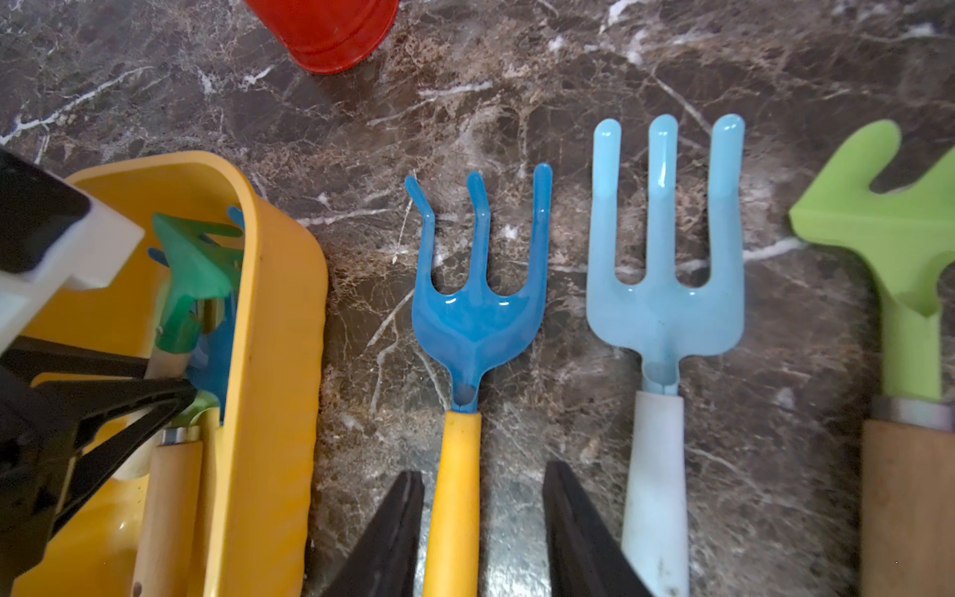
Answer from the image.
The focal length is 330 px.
### Splitting the image with a vertical line between the wooden handle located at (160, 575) and the red cup, is the red cup in the left or right part?
(A) right
(B) left
(A)

### If the hand sits mid-frame, which side of it, right or left, has more room to spare because of the wooden handle?
(A) right
(B) left
(A)

### To slide the red cup to the horizontal centre of the photo, which way should it move, right or left?
(A) right
(B) left
(A)

### With image rows numbered from the top starting at zero, is the row number of the red cup smaller than that of the wooden handle?
(A) yes
(B) no
(A)

### Which has less clearance from the photo's top edge, the wooden handle or the red cup?
(A) the wooden handle
(B) the red cup
(B)

